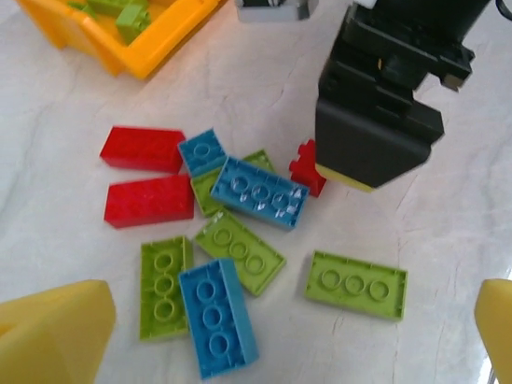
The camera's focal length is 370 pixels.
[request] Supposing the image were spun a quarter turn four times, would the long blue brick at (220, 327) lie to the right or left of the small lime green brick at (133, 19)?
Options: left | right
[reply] right
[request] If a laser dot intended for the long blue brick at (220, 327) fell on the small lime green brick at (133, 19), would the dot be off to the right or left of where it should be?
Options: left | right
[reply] left
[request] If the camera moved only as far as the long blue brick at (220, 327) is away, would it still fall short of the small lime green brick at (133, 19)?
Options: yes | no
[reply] yes
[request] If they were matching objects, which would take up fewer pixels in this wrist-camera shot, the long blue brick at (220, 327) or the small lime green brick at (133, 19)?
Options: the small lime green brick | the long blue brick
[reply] the small lime green brick
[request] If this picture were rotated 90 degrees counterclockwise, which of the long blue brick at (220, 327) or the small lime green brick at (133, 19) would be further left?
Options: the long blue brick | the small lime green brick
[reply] the small lime green brick
